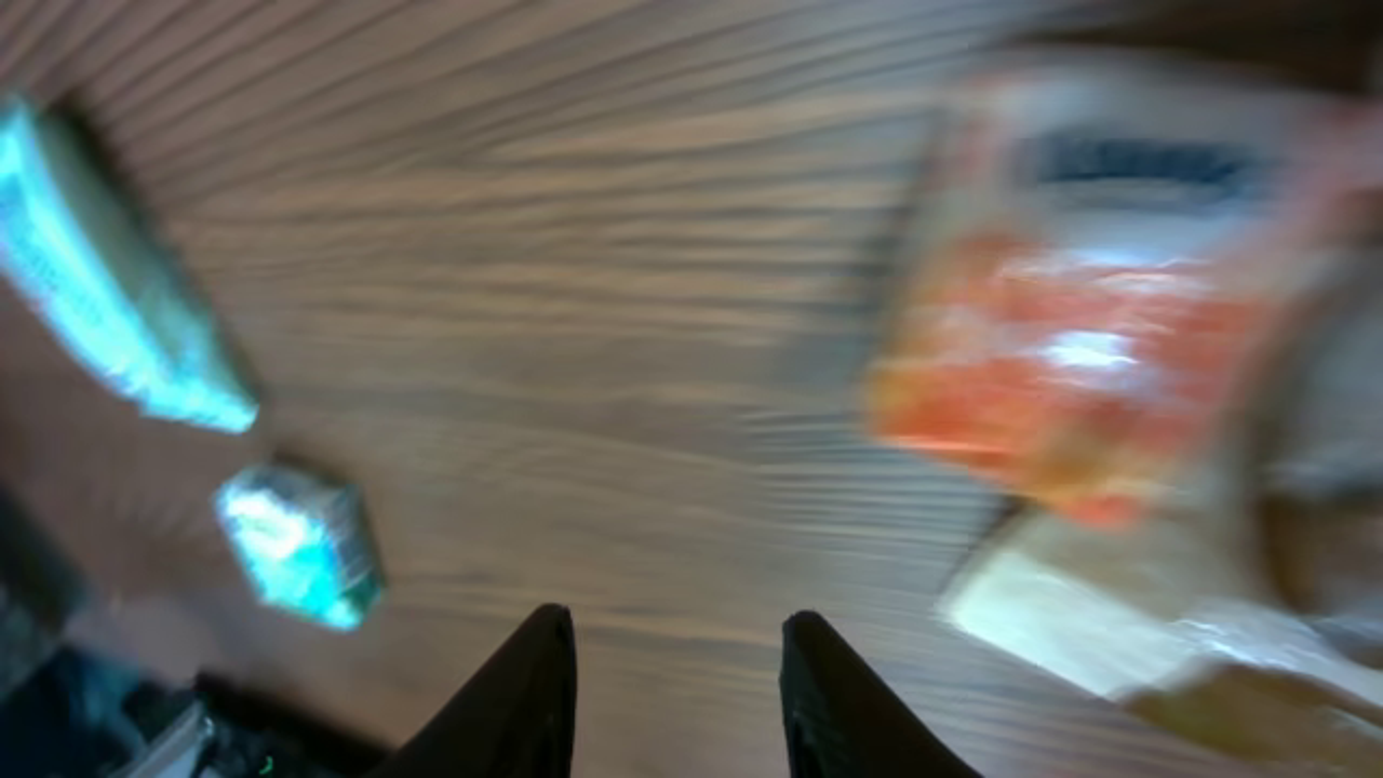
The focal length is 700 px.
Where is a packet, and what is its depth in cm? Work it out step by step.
Position in the image: (1146, 173)
Edges: (1047, 504), (1185, 61)
Size in pixels = sqrt((1185 - 1047)^2 + (504 - 61)^2) = 464 px
Actual size ≈ 8.0 cm
Depth = focal length * actual size / size in pixels = 700 * 8.0 / 464 = 12.1 cm
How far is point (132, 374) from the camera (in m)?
0.284
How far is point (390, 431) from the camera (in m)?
0.263
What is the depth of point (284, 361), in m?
0.269
